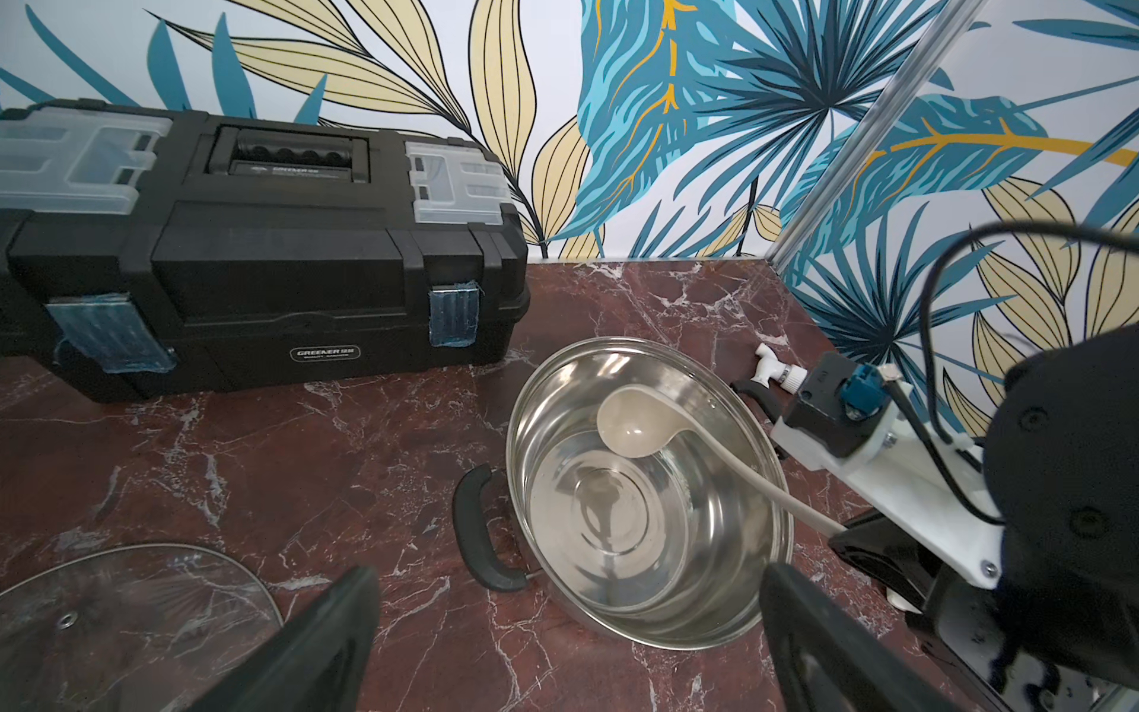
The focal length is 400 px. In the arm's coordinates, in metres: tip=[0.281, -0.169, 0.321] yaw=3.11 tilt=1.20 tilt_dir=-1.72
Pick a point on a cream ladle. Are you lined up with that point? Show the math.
Cream ladle: pixel (642, 419)
Spot straight below the gripper: (459, 680)
Offset right in the picture: about 0.131 m
Offset up in the picture: about 0.182 m
Picture right, in the arm's axes = (cos(yaw), sin(yaw)) = (cos(3.11), sin(3.11)) = (-1.000, 0.032)
Picture up, in the arm's axes = (-sin(yaw), cos(yaw)) = (-0.032, -1.000)
Move = offset right * picture right + offset up * picture up = 0.131 * (-1.000, 0.032) + 0.182 * (-0.032, -1.000) = (-0.137, -0.178) m
New position = tip + move = (0.281, -0.169) + (-0.137, -0.178) = (0.144, -0.347) m
Length of the move = sqrt((-0.137)^2 + (-0.178)^2) = 0.225 m
Lined up (within 0.02 m)? 0.225 >= 0.02, so no
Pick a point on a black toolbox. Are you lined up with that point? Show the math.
Black toolbox: pixel (223, 253)
Spot straight below the gripper: (459, 680)
Offset right in the picture: about -0.227 m
Offset up in the picture: about 0.224 m
Picture right, in the arm's axes = (cos(yaw), sin(yaw)) = (cos(3.11), sin(3.11)) = (-1.000, 0.032)
Picture up, in the arm's axes = (-sin(yaw), cos(yaw)) = (-0.032, -1.000)
Move = offset right * picture right + offset up * picture up = -0.227 * (-1.000, 0.032) + 0.224 * (-0.032, -1.000) = (0.220, -0.231) m
New position = tip + move = (0.281, -0.169) + (0.220, -0.231) = (0.501, -0.400) m
Length of the move = sqrt(0.220^2 + (-0.231)^2) = 0.319 m
Lined up (within 0.02 m)? 0.319 >= 0.02, so no
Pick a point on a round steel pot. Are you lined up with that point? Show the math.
Round steel pot: pixel (654, 537)
Spot straight below the gripper: (459, 680)
Offset right in the picture: about 0.184 m
Offset up in the picture: about 0.117 m
Picture right, in the arm's axes = (cos(yaw), sin(yaw)) = (cos(3.11), sin(3.11)) = (-1.000, 0.032)
Picture up, in the arm's axes = (-sin(yaw), cos(yaw)) = (-0.032, -1.000)
Move = offset right * picture right + offset up * picture up = 0.184 * (-1.000, 0.032) + 0.117 * (-0.032, -1.000) = (-0.188, -0.111) m
New position = tip + move = (0.281, -0.169) + (-0.188, -0.111) = (0.093, -0.280) m
Length of the move = sqrt((-0.188)^2 + (-0.111)^2) = 0.218 m
Lined up (within 0.02 m)? 0.218 >= 0.02, so no
